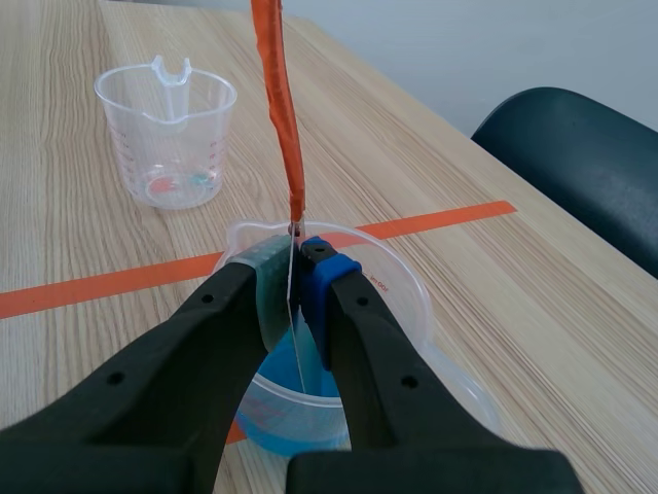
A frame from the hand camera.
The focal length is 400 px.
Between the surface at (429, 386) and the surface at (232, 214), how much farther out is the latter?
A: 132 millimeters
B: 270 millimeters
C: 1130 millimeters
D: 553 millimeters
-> B
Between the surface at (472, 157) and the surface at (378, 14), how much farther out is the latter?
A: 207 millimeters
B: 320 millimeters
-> A
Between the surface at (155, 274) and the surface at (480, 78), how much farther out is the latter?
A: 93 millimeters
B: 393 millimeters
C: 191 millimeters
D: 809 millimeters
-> B
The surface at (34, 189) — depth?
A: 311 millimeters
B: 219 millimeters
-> A
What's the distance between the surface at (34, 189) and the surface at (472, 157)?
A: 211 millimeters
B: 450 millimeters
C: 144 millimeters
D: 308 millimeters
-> B
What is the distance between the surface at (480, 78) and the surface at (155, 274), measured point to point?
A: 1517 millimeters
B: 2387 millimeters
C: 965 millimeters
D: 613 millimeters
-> D
